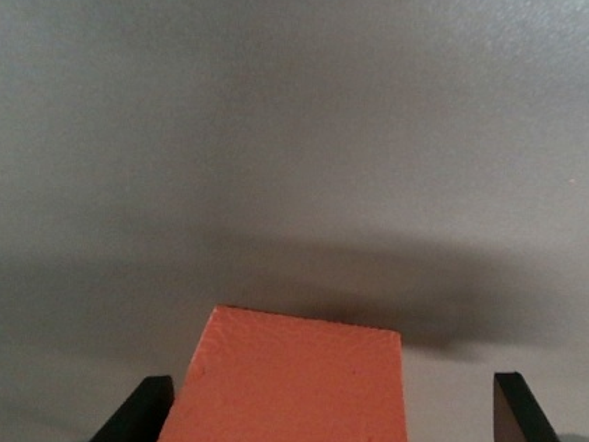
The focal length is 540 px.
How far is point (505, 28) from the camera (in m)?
0.137
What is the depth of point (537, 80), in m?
0.142
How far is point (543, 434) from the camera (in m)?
0.117
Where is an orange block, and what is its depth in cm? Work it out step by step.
Location: (286, 427)
Endpoints: (169, 414), (403, 414)
Span in the image = 403 − 169 = 234 px
Actual span ≈ 5.9 cm
Depth = focal length × actual span / span in the image = 540 × 5.9 / 234 = 13.6 cm
